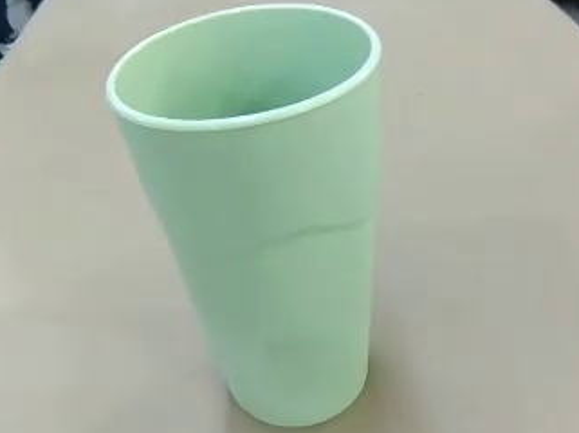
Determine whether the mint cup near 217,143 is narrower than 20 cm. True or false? True
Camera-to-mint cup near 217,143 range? 17.3 cm
